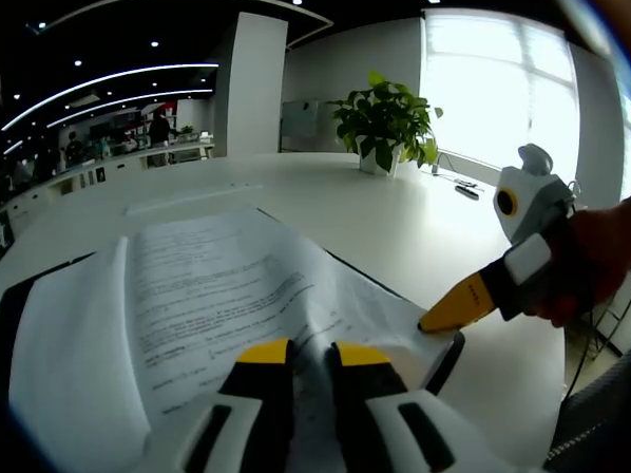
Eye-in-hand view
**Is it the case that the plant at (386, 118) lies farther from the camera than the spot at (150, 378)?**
yes

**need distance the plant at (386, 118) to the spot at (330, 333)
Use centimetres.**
65.2 cm

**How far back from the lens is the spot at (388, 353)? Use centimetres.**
11.1 cm

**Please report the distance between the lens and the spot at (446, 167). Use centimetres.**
186.4 cm

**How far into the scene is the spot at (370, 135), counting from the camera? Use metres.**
0.623 m

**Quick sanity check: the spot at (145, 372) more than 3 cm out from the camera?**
yes

